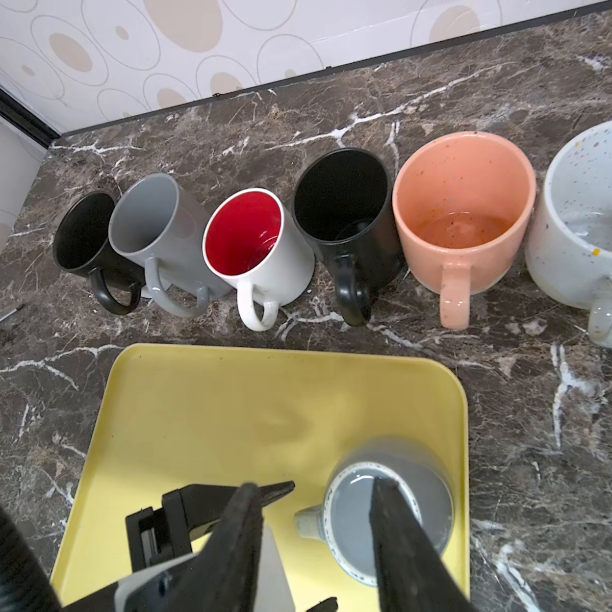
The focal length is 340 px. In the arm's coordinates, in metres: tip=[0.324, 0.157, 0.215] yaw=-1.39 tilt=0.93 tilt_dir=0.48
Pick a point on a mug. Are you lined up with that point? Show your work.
Mug: at (349, 513)
Where the gripper would land, going straight down: (407, 471)
Offset right in the image ≈ -0.020 m
Offset up in the image ≈ -0.017 m
Image right, in the arm's axes = (cos(yaw), sin(yaw)) = (cos(-1.39), sin(-1.39)) = (0.180, -0.984)
Image up, in the arm's axes = (-sin(yaw), cos(yaw)) = (0.984, 0.180)
Move = offset right × image right + offset up × image up = -0.020 × (0.180, -0.984) + (-0.017) × (0.984, 0.180) = (-0.020, 0.017) m
Goal = tip + move = (0.324, 0.157) + (-0.020, 0.017) = (0.304, 0.174) m
Distance to move = √((-0.020)² + 0.017²) = 0.026 m
Lined up (within 0.02 m)? 0.026 ≥ 0.02, so no
